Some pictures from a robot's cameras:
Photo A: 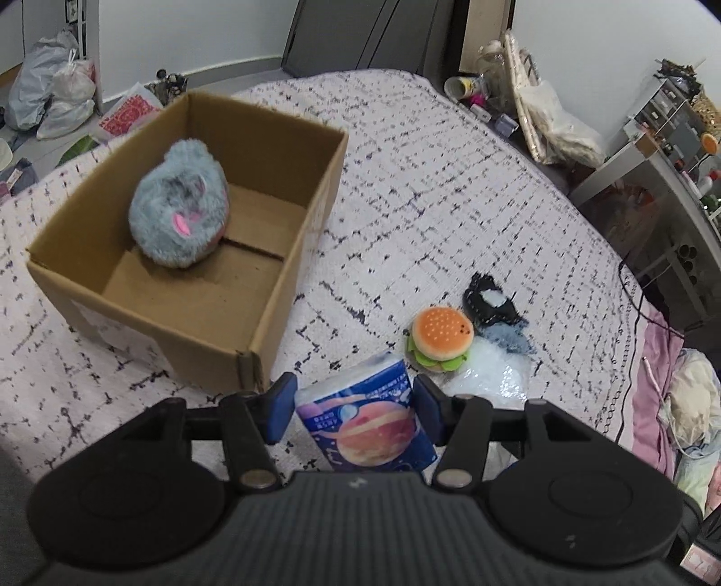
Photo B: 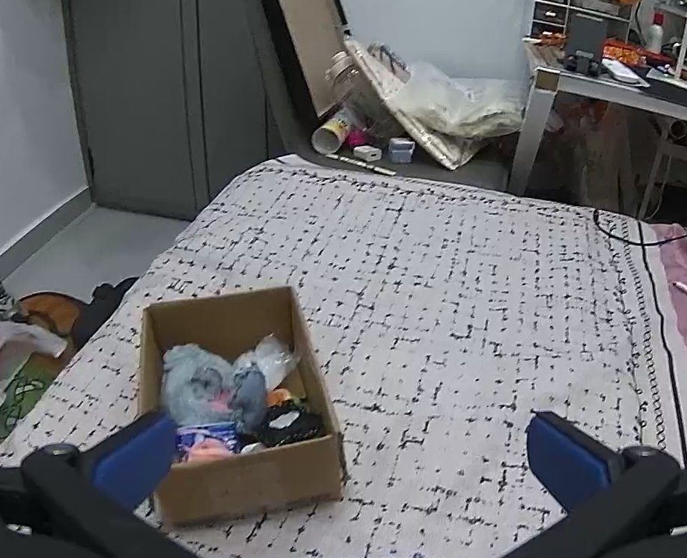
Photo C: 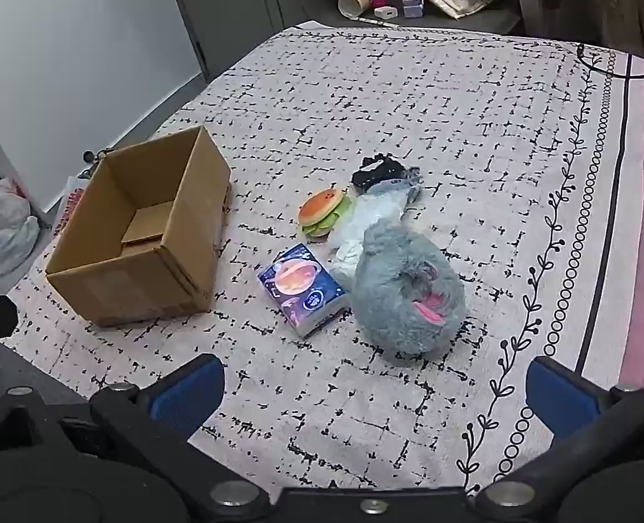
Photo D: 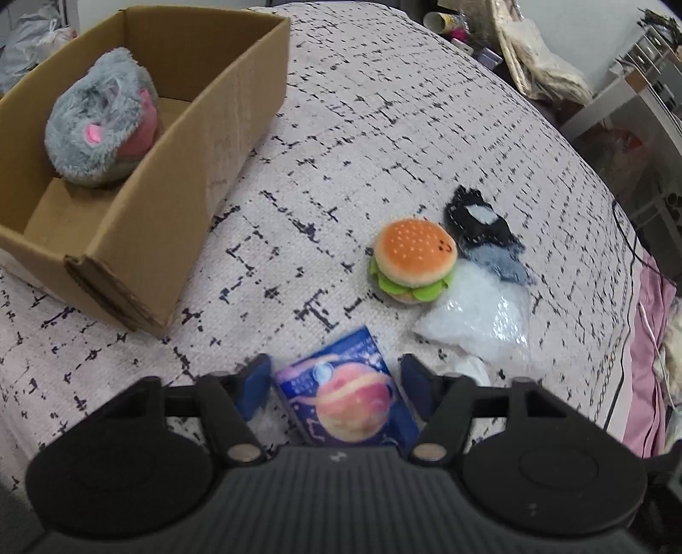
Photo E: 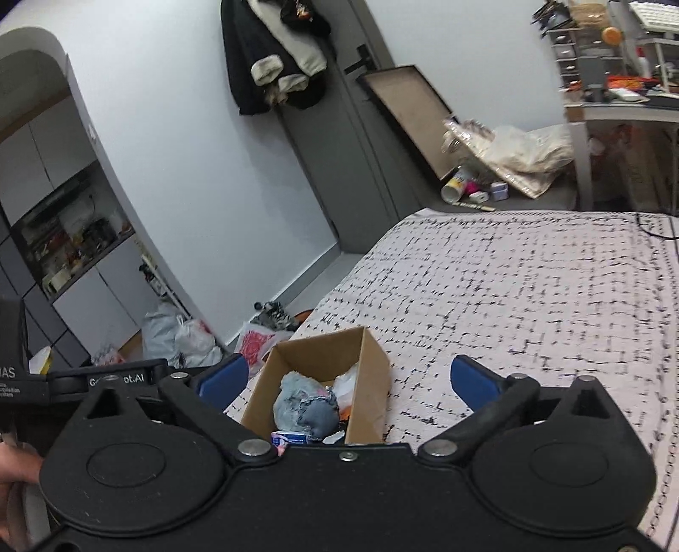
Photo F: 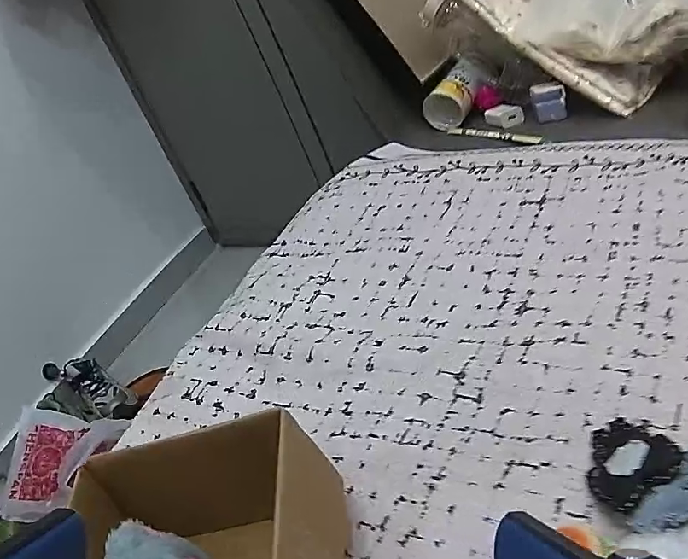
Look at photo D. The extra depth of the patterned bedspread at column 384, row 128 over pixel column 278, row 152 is 1.8 inches.
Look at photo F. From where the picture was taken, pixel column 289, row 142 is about 61.2 inches away.
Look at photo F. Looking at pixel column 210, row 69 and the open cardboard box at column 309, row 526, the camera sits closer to the open cardboard box at column 309, row 526.
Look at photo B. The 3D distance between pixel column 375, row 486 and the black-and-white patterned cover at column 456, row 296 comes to 11.9 inches.
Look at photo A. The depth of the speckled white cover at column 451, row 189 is 16.2 inches.
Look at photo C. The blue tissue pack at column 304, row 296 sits 15.9 inches from the camera.
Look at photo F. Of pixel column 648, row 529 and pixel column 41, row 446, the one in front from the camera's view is pixel column 648, row 529.
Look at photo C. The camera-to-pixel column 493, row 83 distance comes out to 23.5 inches.
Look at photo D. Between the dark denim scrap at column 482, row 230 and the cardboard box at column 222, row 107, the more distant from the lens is the dark denim scrap.
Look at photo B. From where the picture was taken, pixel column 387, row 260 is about 29.9 inches away.
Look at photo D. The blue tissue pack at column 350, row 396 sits 5.3 inches from the camera.
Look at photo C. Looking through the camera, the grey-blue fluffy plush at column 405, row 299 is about 13.3 inches away.
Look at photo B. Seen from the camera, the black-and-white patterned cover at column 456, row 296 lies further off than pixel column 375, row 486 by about 8.9 inches.
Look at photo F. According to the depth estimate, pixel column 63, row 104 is 58.0 inches from the camera.
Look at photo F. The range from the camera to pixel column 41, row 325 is 56.5 inches.
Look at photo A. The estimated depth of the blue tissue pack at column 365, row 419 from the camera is 5.2 inches.
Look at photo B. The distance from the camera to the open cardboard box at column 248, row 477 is 15.9 inches.
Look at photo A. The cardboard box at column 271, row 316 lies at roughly 6.0 inches from the camera.
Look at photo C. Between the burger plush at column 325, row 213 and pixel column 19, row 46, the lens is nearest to the burger plush at column 325, row 213.
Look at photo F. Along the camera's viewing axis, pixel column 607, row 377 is 15.8 inches out.
